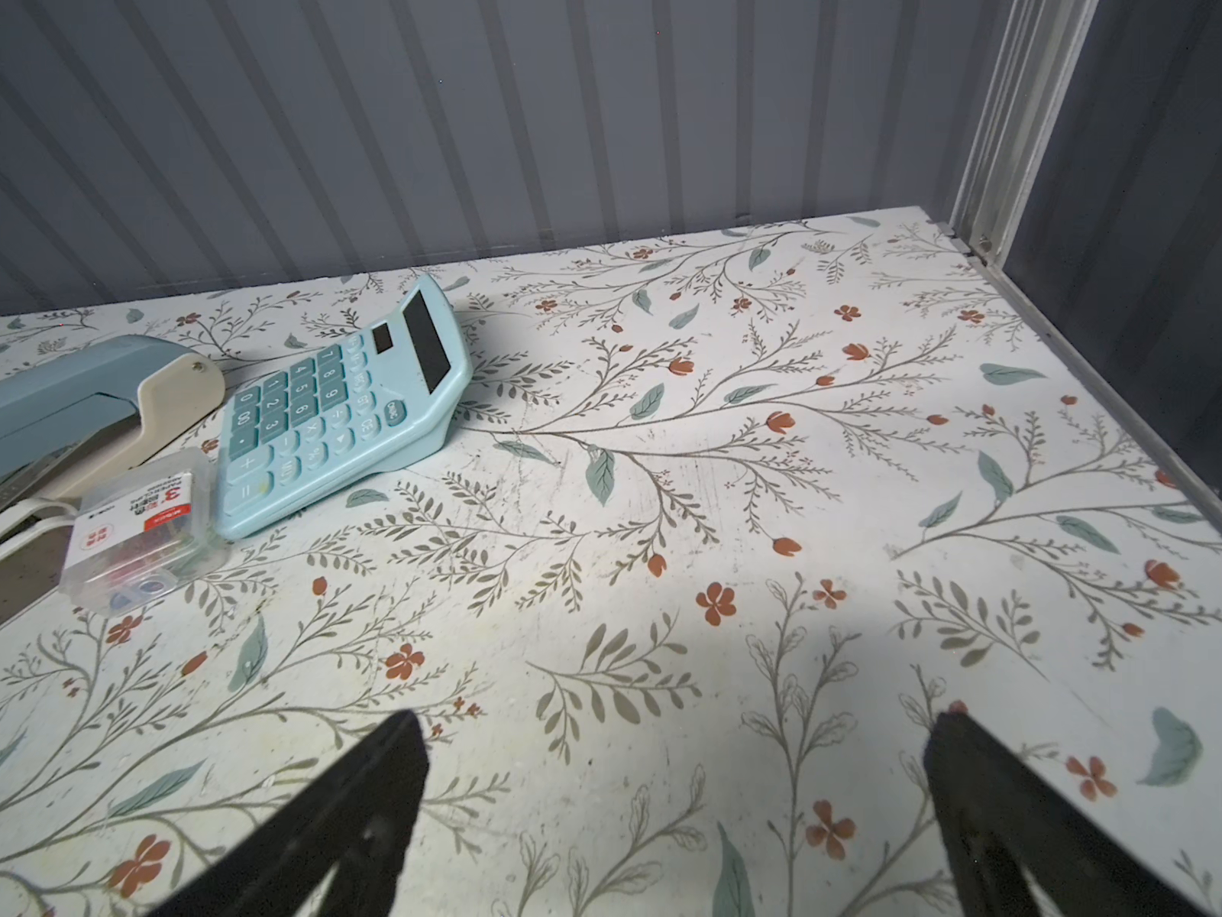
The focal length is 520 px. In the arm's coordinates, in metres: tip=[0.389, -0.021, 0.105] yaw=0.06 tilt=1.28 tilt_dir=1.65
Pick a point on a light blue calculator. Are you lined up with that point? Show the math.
Light blue calculator: at (352, 412)
Going straight down, the gripper lands at: (704, 860)
Error right in the image ≈ -0.185 m
Error up in the image ≈ 0.179 m
Image right, in the arm's axes = (cos(yaw), sin(yaw)) = (cos(0.06), sin(0.06)) = (0.998, 0.060)
Image up, in the arm's axes = (-sin(yaw), cos(yaw)) = (-0.060, 0.998)
Move = error right × image right + error up × image up = -0.185 × (0.998, 0.060) + 0.179 × (-0.060, 0.998) = (-0.195, 0.168) m
Target = tip + move = (0.389, -0.021) + (-0.195, 0.168) = (0.194, 0.147) m
Length of the move = √((-0.195)² + 0.168²) = 0.257 m
Lined up (within 0.02 m)? 0.257 ≥ 0.02, so no
